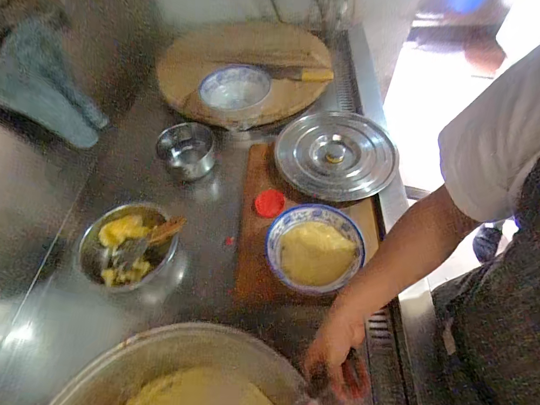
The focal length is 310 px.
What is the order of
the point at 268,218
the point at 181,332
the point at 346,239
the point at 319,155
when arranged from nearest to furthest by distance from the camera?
the point at 181,332
the point at 346,239
the point at 268,218
the point at 319,155

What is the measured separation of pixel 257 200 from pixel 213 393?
0.45 meters

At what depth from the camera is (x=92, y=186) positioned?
2.484 ft

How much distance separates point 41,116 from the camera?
2.084 ft

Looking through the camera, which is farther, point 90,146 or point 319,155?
point 319,155

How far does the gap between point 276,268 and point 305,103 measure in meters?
0.55

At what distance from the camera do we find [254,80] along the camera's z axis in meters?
0.95

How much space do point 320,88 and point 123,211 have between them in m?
0.67

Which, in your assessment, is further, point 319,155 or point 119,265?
point 319,155

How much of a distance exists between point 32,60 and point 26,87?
55mm

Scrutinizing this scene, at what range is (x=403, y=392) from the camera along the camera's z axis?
53.9 centimetres

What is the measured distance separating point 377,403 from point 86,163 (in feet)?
2.58

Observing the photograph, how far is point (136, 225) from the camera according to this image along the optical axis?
716 millimetres

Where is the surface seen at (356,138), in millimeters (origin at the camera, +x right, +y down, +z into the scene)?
(240, -177, 852)

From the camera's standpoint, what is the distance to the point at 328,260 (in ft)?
2.00

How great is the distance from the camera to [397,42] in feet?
4.32

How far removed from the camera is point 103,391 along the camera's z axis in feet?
2.04

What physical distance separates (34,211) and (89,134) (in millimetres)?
230

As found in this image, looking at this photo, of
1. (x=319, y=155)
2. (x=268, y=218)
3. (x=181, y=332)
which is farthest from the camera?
(x=319, y=155)

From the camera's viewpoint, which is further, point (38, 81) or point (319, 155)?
point (319, 155)

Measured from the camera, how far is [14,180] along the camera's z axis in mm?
694

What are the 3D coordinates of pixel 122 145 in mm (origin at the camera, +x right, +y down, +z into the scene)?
(-361, -139, 753)

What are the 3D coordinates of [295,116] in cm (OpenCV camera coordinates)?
(7.3, -24.5, 87.8)
